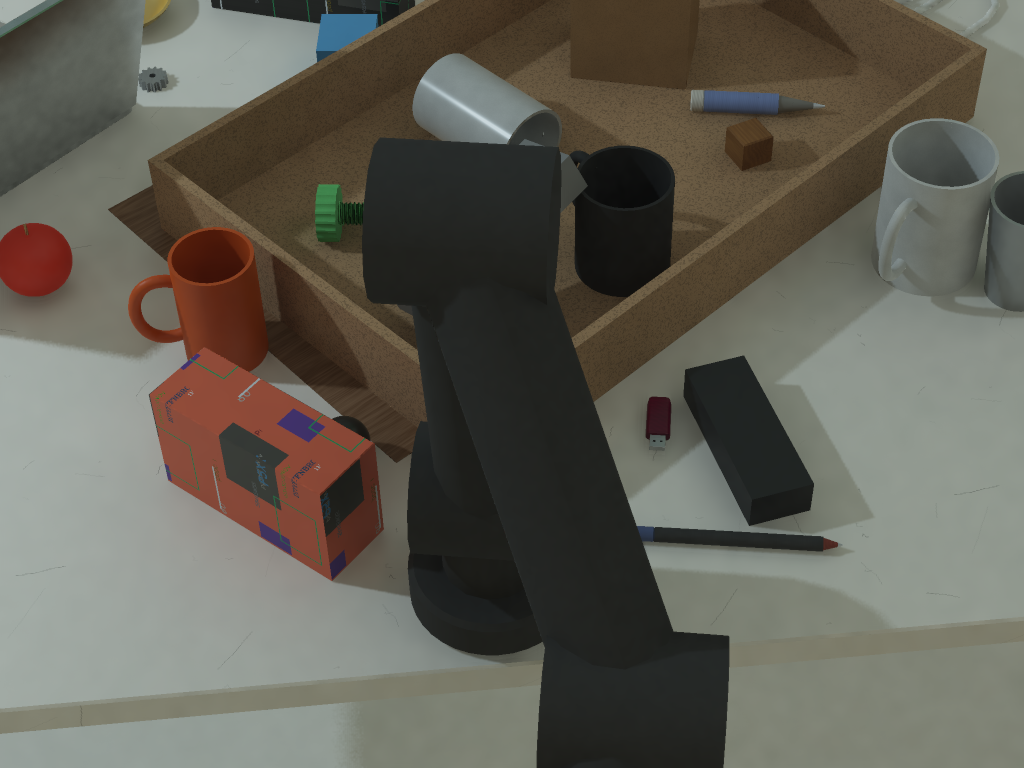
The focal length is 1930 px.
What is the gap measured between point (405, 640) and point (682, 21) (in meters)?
0.649

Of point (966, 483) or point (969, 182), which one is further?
point (969, 182)

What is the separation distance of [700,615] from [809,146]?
518 mm

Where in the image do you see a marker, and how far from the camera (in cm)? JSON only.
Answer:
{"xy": [747, 102], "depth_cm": 170.8}

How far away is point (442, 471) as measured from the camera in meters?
1.224

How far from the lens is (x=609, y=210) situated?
1499 mm

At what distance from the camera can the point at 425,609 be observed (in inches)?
52.11

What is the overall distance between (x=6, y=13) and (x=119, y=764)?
0.914 metres

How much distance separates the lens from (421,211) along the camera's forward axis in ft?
3.299

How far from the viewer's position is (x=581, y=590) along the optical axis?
3.324 feet

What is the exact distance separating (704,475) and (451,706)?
971mm

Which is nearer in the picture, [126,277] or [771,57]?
[126,277]

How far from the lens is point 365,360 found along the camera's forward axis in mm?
1480

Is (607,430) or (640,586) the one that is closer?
(640,586)

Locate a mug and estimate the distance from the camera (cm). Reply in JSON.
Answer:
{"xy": [623, 234], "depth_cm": 151.4}

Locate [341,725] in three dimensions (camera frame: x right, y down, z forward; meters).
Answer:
(-0.205, 0.410, 2.313)

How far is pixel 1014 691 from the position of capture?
91.69 inches

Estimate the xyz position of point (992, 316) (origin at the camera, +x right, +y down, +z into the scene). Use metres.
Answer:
(0.386, -0.054, 1.547)

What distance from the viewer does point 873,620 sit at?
1.345 meters
